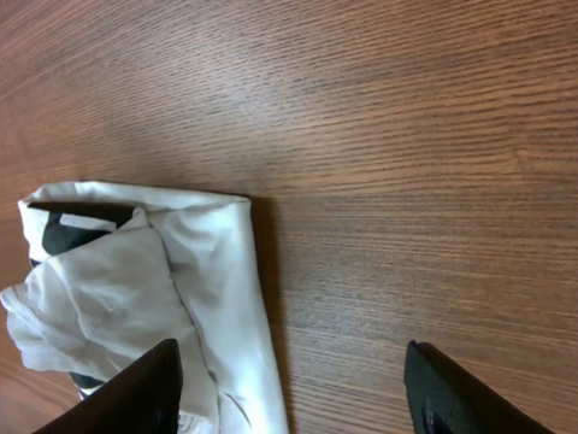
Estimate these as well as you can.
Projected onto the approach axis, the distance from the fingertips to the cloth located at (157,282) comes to 13.2cm.
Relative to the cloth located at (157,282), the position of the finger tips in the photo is lower.
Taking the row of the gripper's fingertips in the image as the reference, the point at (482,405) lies below it.
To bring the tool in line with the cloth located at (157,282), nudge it left.
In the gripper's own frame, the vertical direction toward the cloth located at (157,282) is down.
